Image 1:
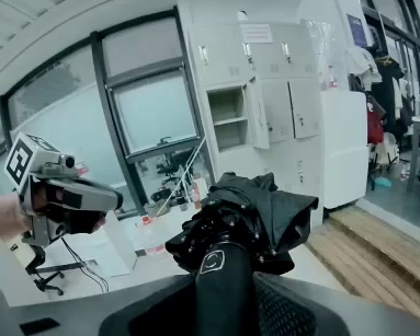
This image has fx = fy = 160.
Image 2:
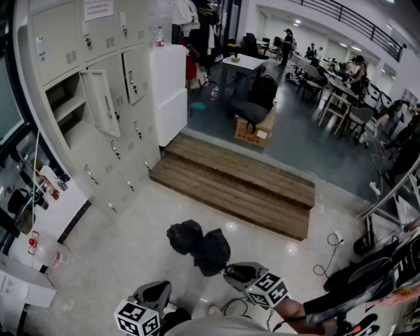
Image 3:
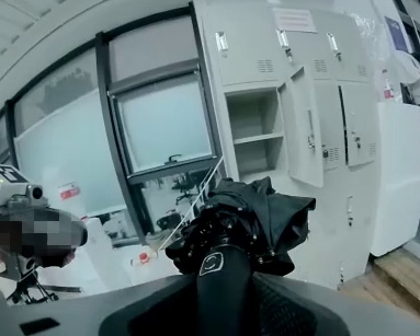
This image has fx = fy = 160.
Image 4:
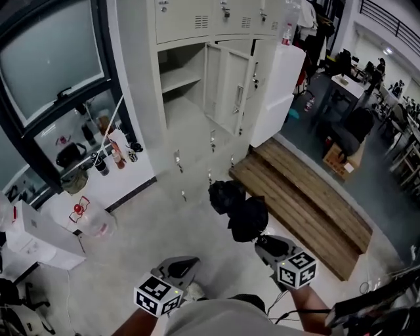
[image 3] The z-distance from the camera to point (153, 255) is 1.14 metres.
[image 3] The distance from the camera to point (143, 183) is 1.60 metres.
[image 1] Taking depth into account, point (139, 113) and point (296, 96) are 1.58 metres apart.
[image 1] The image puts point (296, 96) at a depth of 1.04 metres.
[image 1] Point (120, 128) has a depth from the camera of 1.84 metres.
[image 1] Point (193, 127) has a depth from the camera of 1.85 metres.
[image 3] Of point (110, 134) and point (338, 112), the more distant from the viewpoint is point (110, 134).
